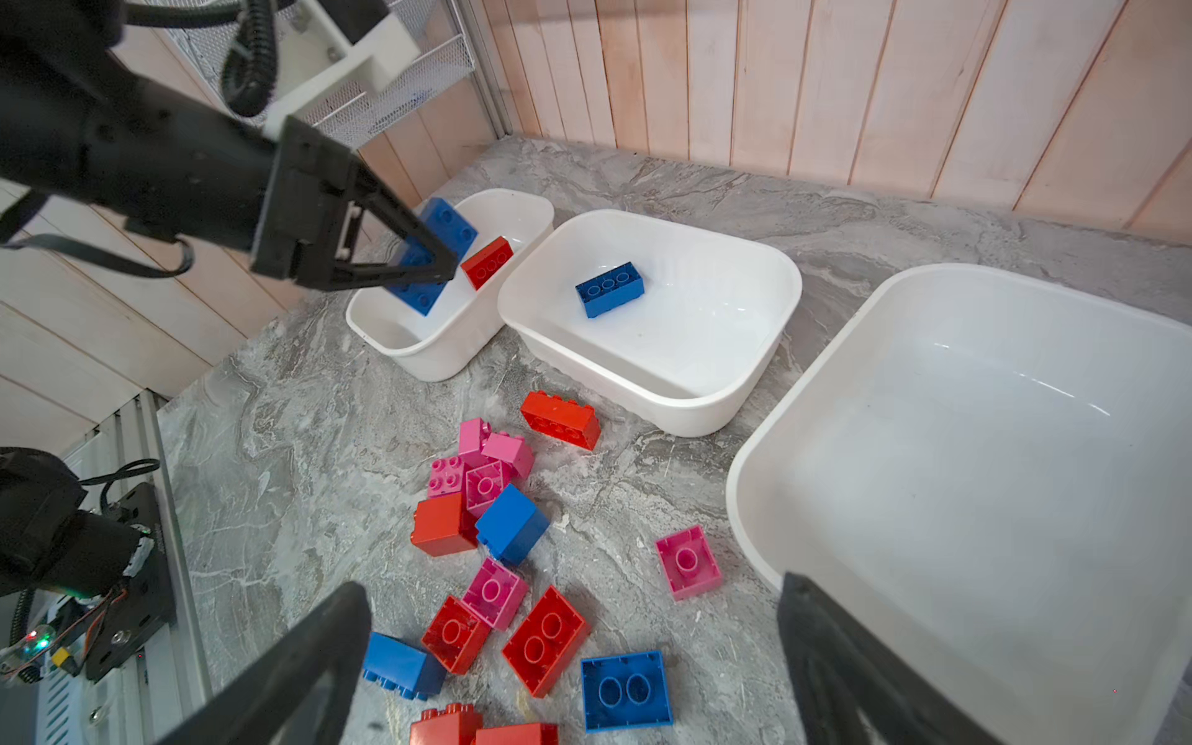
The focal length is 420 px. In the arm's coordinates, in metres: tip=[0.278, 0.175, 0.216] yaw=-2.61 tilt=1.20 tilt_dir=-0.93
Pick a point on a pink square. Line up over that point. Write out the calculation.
Pink square: at (689, 562)
Going straight down, the gripper lands at: (659, 691)
Offset right in the image ~ 0.029 m
Offset up in the image ~ 0.061 m
Image right, in the arm's axes = (cos(yaw), sin(yaw)) = (cos(-2.61), sin(-2.61)) = (-0.862, -0.507)
Image up, in the arm's axes = (-sin(yaw), cos(yaw)) = (0.507, -0.862)
Move = offset right * image right + offset up * image up = 0.029 * (-0.862, -0.507) + 0.061 * (0.507, -0.862) = (0.006, -0.067) m
New position = tip + move = (0.278, 0.175) + (0.006, -0.067) = (0.284, 0.108) m
Distance to move = sqrt(0.006**2 + (-0.067)**2) = 0.067 m
Lined up before moving (within 0.02 m)? 0.067 >= 0.02, so no
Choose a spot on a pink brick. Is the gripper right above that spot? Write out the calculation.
Pink brick: at (494, 593)
Going straight down, the gripper lands at: (659, 691)
Offset right in the image ~ -0.105 m
Offset up in the image ~ 0.054 m
Image right, in the arm's axes = (cos(yaw), sin(yaw)) = (cos(-2.61), sin(-2.61)) = (-0.862, -0.507)
Image up, in the arm's axes = (-sin(yaw), cos(yaw)) = (0.507, -0.862)
Move = offset right * image right + offset up * image up = -0.105 * (-0.862, -0.507) + 0.054 * (0.507, -0.862) = (0.118, 0.007) m
New position = tip + move = (0.278, 0.175) + (0.118, 0.007) = (0.396, 0.182) m
Distance to move = sqrt(0.118**2 + 0.007**2) = 0.118 m
Lined up (within 0.02 m)? 0.118 >= 0.02, so no
